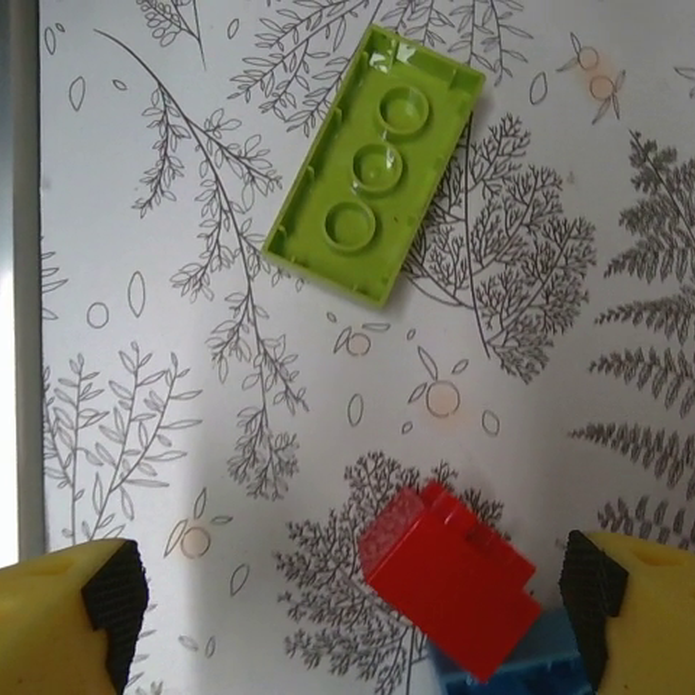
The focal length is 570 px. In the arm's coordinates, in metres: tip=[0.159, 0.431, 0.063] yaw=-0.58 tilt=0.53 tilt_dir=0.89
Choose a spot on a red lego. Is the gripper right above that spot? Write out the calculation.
Red lego: pixel (445, 571)
Going straight down, the gripper lands at: (340, 507)
Offset right in the picture ~ 0.020 m
Offset up in the picture ~ -0.008 m
Picture right, in the arm's axes = (cos(yaw), sin(yaw)) = (cos(-0.58), sin(-0.58)) = (0.836, -0.548)
Picture up, in the arm's axes = (-sin(yaw), cos(yaw)) = (0.548, 0.836)
Move = offset right * picture right + offset up * picture up = 0.020 * (0.836, -0.548) + (-0.008) * (0.548, 0.836) = (0.012, -0.018) m
New position = tip + move = (0.159, 0.431) + (0.012, -0.018) = (0.171, 0.413) m
Distance to move = sqrt(0.012**2 + (-0.018)**2) = 0.022 m
Lined up (within 0.02 m)? 0.022 >= 0.02, so no
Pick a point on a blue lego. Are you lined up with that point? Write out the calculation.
Blue lego: pixel (543, 665)
Going straight down, the gripper lands at: (340, 507)
Offset right in the picture ~ 0.046 m
Offset up in the picture ~ -0.036 m
Picture right, in the arm's axes = (cos(yaw), sin(yaw)) = (cos(-0.58), sin(-0.58)) = (0.836, -0.548)
Picture up, in the arm's axes = (-sin(yaw), cos(yaw)) = (0.548, 0.836)
Move = offset right * picture right + offset up * picture up = 0.046 * (0.836, -0.548) + (-0.036) * (0.548, 0.836) = (0.019, -0.055) m
New position = tip + move = (0.159, 0.431) + (0.019, -0.055) = (0.178, 0.376) m
Distance to move = sqrt(0.019**2 + (-0.055)**2) = 0.058 m
Lined up (within 0.02 m)? 0.058 >= 0.02, so no
